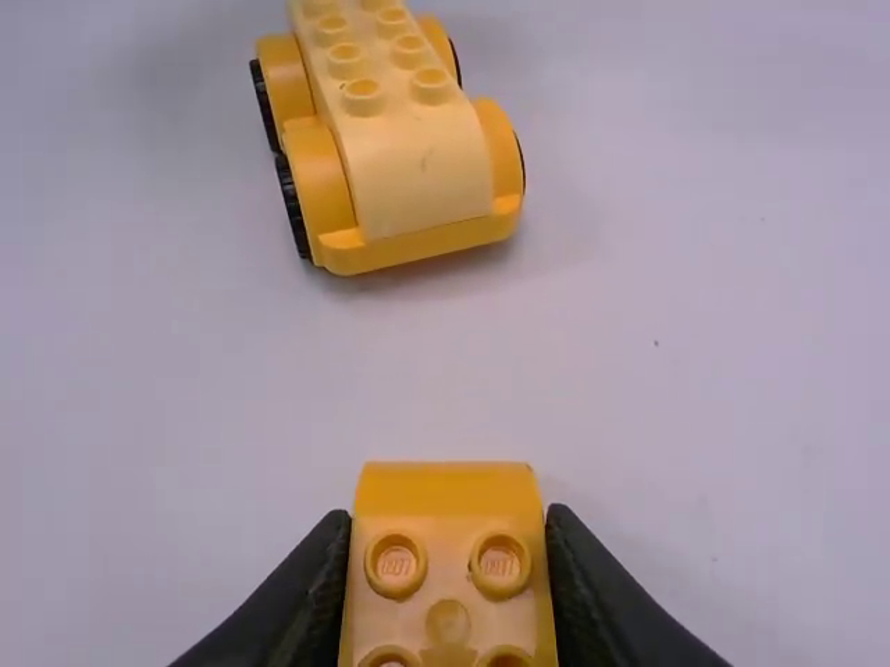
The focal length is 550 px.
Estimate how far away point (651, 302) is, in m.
0.144
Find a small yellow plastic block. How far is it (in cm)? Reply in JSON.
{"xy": [447, 584], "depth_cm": 8.3}
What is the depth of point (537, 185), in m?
0.171
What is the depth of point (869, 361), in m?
0.135
